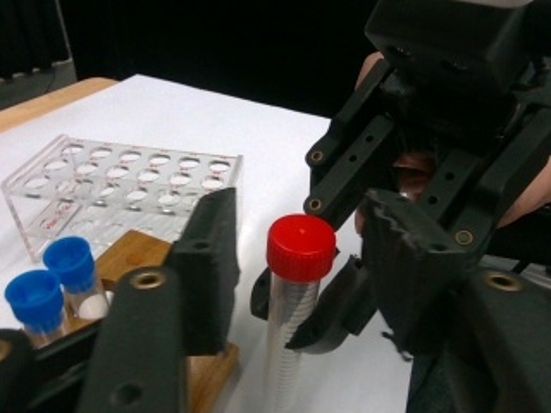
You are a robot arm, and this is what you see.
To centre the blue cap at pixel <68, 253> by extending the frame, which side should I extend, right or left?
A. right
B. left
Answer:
B
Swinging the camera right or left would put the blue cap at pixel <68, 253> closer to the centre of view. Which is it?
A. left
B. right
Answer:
A
